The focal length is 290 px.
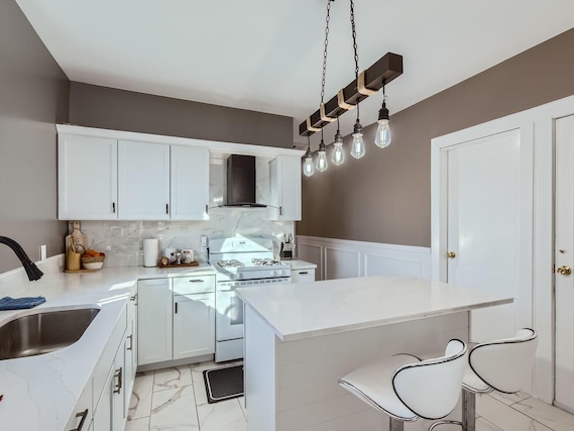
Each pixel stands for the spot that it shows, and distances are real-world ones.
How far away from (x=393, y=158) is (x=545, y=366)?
93.7 inches

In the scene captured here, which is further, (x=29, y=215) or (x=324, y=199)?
(x=324, y=199)

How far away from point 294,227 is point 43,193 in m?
2.57

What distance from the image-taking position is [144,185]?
9.41 ft

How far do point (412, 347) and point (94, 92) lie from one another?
141 inches

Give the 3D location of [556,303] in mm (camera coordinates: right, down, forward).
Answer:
(1992, 651, 2158)

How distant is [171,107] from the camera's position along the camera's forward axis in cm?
322

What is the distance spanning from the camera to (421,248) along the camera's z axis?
125 inches

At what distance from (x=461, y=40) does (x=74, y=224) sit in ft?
12.2

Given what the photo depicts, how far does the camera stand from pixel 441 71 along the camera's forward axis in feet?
8.60

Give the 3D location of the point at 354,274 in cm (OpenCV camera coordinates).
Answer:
(96, 84, 415)

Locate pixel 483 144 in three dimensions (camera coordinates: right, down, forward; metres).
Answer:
(1.80, -0.64, 2.66)

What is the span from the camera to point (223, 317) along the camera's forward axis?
9.22 ft

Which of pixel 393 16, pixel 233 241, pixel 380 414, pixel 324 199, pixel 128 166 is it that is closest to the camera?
pixel 380 414

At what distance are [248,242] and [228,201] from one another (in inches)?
21.4

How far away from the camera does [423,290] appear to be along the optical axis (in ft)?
6.03

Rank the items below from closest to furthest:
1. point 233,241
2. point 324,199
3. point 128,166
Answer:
point 128,166 → point 233,241 → point 324,199

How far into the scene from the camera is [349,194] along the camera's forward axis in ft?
14.4

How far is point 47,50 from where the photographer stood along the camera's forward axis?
229 centimetres

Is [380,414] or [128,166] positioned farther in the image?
[128,166]

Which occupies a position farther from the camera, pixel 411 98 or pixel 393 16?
pixel 411 98

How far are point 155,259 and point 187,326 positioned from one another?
30.8 inches

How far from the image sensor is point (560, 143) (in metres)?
2.13
